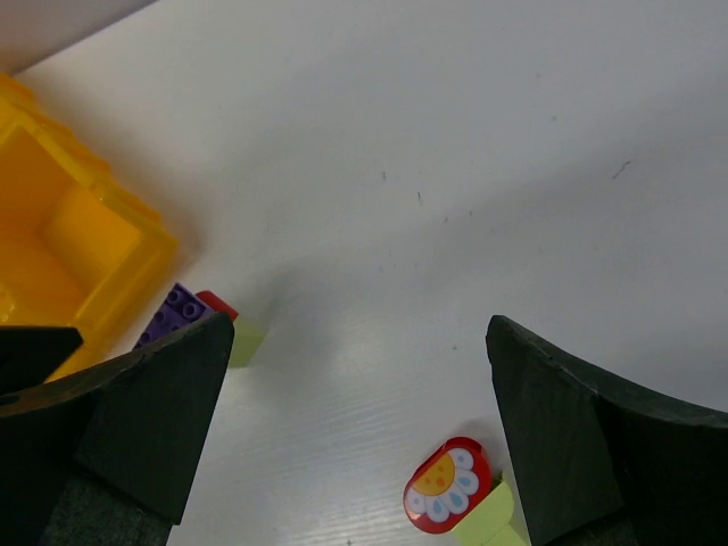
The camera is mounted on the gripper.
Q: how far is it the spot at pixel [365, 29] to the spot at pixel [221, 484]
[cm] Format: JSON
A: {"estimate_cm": 41.3}
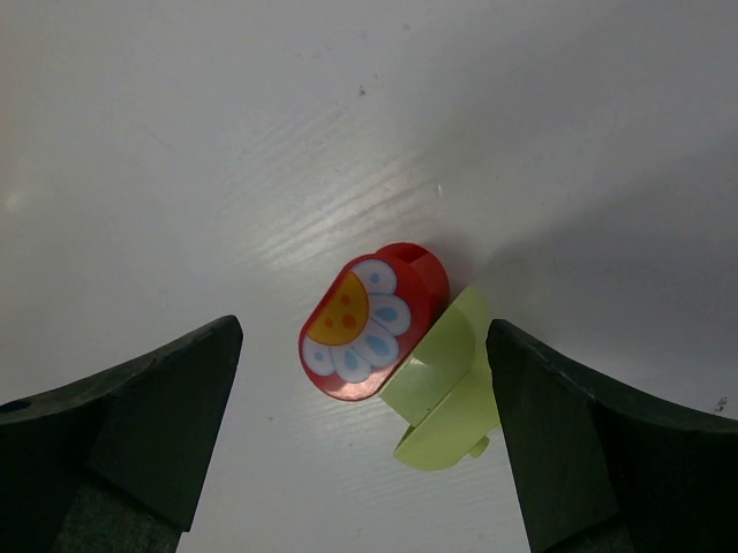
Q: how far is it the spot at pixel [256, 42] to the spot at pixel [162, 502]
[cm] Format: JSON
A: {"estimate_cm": 18.3}
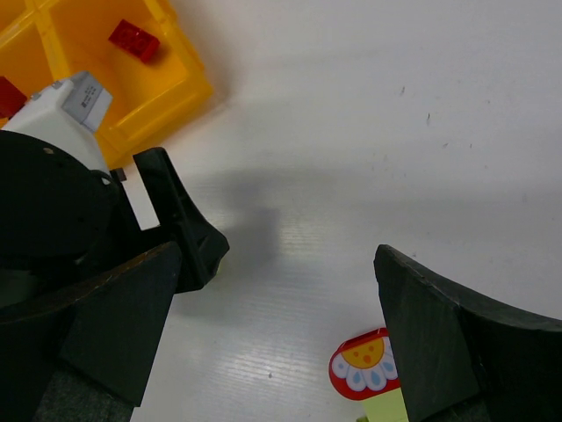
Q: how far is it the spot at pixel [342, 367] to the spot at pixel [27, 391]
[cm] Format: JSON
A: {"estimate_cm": 22.6}
